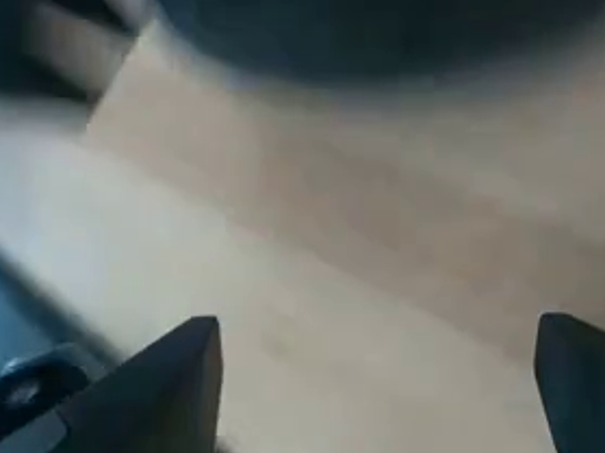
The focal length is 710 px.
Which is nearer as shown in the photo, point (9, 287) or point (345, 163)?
point (345, 163)

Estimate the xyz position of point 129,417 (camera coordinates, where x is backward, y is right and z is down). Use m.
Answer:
(-0.071, -0.017, 0.019)

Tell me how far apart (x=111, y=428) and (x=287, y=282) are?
0.322 ft

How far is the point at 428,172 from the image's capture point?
130 mm

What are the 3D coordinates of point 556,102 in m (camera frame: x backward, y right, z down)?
(-0.109, 0.039, -0.019)

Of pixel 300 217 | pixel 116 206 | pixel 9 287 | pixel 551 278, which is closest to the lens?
pixel 551 278

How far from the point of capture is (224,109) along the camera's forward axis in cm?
17.0

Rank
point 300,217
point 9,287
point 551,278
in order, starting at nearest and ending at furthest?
point 551,278, point 300,217, point 9,287

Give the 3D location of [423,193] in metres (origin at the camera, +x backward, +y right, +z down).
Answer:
(-0.131, 0.023, -0.006)

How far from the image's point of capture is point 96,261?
234 millimetres

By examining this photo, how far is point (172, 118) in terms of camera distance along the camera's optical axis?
0.187 metres

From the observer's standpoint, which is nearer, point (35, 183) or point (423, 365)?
point (423, 365)

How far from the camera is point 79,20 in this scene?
11.1cm

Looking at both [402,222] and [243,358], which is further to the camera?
[243,358]

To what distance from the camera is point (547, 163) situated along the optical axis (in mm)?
112

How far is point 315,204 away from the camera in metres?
0.154

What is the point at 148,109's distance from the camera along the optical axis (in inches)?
7.66

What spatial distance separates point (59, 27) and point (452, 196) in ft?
0.232

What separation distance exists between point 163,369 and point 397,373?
0.238ft

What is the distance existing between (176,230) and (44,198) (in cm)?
8.2

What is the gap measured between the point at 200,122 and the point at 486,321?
8.9 cm

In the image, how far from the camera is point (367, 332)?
0.149m

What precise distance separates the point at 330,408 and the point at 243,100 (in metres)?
0.074
